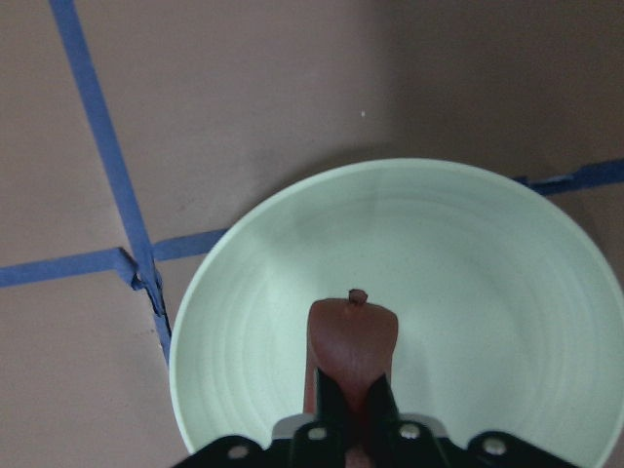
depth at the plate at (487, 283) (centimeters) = 20.2
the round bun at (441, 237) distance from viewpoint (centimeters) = not found
